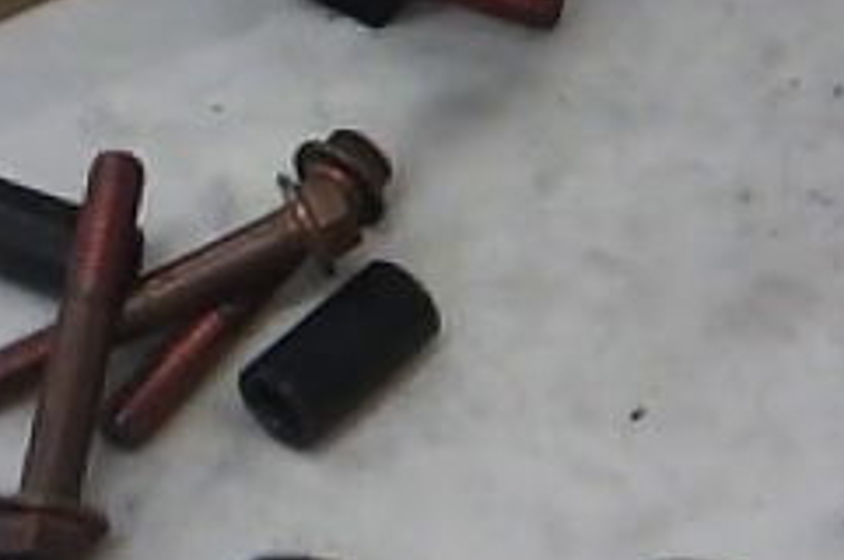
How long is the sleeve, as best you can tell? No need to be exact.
36 mm end to end.
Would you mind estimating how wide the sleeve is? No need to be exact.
My estimate is 18 mm.
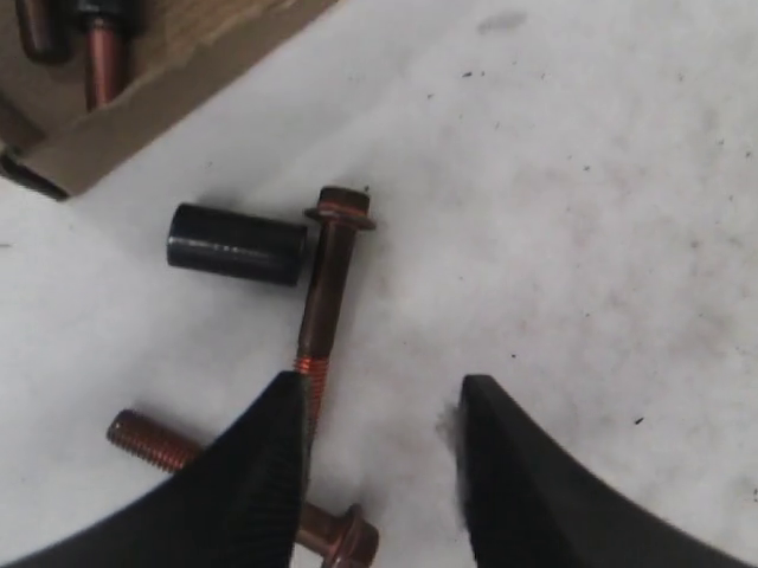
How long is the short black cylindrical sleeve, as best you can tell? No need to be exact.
35 mm end to end.
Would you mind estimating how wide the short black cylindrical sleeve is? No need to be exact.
My estimate is 17 mm.
